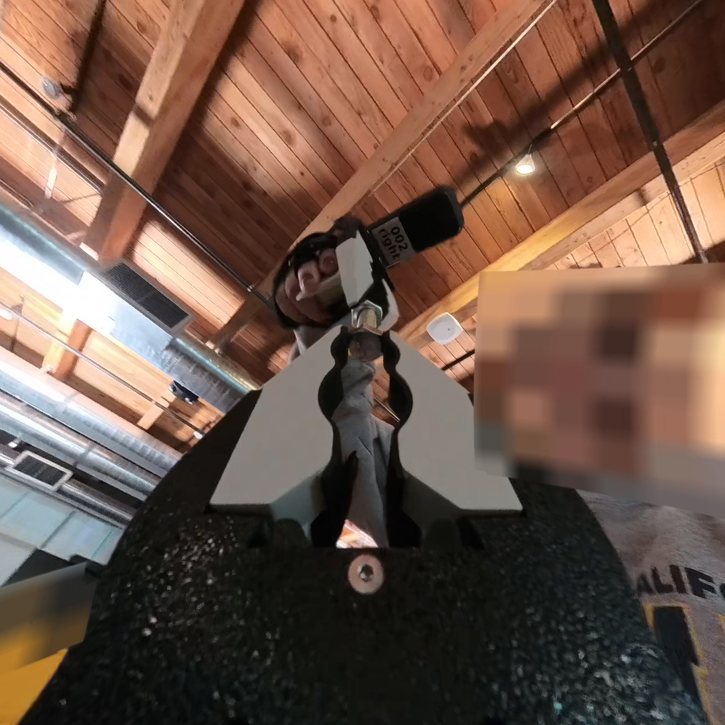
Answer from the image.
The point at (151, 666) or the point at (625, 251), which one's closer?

the point at (151, 666)

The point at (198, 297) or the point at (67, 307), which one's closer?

the point at (67, 307)

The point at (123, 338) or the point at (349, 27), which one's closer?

the point at (349, 27)

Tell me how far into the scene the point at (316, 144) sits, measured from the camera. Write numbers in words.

two hundred twenty-seven centimetres

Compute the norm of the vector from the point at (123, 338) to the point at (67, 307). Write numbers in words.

forty-six centimetres

